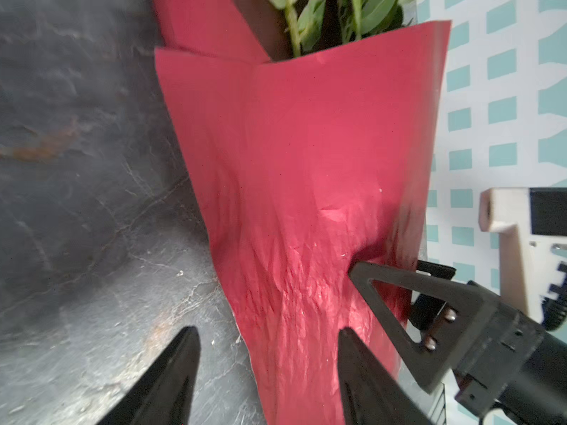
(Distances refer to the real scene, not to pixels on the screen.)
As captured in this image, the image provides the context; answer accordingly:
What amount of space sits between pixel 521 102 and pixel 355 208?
0.355m

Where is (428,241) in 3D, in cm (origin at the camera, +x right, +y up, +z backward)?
(27.2, -5.1, -47.3)

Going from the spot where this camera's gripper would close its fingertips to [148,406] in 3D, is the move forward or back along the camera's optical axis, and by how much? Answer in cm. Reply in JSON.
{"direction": "back", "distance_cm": 3.7}

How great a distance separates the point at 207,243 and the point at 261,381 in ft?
0.328

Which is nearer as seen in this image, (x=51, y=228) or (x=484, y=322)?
(x=51, y=228)

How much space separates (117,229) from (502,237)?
0.841 feet

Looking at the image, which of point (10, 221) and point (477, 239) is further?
point (477, 239)

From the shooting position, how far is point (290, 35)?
0.579ft

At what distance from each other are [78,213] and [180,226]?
0.047m

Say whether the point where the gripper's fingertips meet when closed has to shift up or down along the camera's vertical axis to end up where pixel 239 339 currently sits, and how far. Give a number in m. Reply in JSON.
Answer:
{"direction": "down", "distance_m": 0.033}

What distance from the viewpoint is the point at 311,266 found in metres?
0.174

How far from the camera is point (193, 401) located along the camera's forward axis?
14.3 cm

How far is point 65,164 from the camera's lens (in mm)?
98

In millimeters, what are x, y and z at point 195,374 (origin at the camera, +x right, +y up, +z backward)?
(-35, -59, -93)

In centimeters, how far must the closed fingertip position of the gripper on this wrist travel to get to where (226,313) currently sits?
7.0

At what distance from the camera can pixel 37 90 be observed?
9.1cm

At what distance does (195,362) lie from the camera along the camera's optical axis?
9.3cm

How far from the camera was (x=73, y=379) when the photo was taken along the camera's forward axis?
103 mm

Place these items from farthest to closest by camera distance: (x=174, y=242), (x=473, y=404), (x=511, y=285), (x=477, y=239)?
(x=477, y=239)
(x=511, y=285)
(x=473, y=404)
(x=174, y=242)

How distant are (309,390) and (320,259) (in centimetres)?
9.3

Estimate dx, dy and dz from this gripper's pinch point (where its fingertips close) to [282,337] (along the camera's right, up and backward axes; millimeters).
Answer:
(6, -33, -72)

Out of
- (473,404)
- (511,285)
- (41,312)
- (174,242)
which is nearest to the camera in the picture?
(41,312)

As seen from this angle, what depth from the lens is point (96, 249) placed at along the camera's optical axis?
0.351ft

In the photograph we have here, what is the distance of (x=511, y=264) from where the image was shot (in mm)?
183

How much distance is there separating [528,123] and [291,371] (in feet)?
1.446

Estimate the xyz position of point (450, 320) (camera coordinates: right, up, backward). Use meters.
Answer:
(0.101, -0.061, -0.154)
